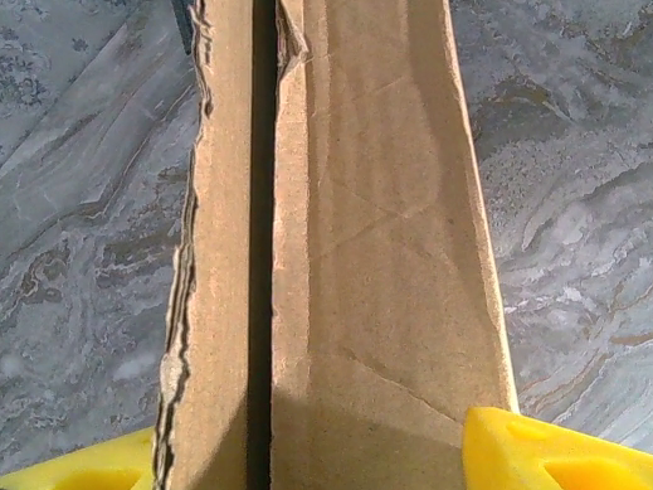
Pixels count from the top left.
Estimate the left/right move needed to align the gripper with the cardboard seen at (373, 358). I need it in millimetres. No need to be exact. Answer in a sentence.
Compared with the fingertips, the cardboard seen at (373, 358) sits off to the side by 6 millimeters to the right.
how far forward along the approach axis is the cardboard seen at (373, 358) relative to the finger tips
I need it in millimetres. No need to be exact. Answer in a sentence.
Along the tool axis, the cardboard seen at (373, 358) sits beyond the tool tip by 11 millimeters.
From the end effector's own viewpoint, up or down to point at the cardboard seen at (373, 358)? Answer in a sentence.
For the jaws to point directly at the cardboard seen at (373, 358), the camera frame direction is up.
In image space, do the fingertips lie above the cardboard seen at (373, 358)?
No.
